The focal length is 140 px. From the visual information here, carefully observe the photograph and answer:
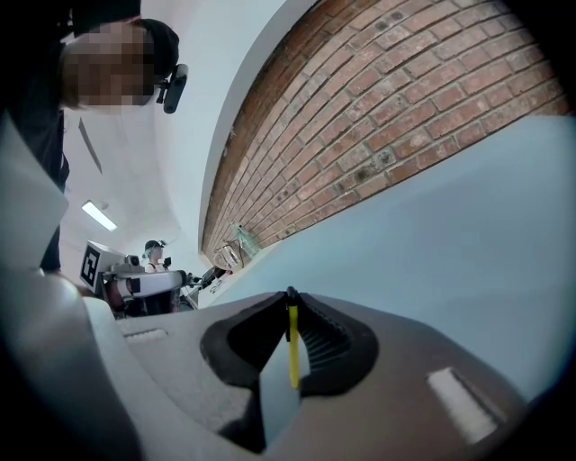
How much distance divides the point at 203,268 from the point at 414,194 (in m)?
3.94

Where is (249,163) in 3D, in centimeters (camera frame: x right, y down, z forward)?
(-22.6, -33.7, 68.6)

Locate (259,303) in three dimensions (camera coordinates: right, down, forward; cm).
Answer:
(-2.2, 5.3, 8.5)

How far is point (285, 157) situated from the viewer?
54.7 cm

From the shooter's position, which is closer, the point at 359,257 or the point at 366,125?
the point at 359,257

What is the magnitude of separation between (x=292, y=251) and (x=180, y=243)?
3.77m

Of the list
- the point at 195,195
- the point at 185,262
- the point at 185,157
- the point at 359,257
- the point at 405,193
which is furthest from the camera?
the point at 185,262

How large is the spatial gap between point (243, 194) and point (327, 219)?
0.58 metres

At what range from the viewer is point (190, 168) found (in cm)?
88.3

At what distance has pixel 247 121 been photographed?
553 mm

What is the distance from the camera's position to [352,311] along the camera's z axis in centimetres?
7.5

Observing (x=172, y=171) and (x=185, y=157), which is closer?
(x=185, y=157)

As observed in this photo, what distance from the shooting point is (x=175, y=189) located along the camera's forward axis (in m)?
1.50

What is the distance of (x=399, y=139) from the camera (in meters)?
0.29

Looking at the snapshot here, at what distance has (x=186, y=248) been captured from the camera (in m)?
3.00

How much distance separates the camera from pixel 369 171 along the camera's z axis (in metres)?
0.39

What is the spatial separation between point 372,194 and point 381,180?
2.28 inches

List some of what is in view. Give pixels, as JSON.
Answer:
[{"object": "utility knife", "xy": [293, 347]}]
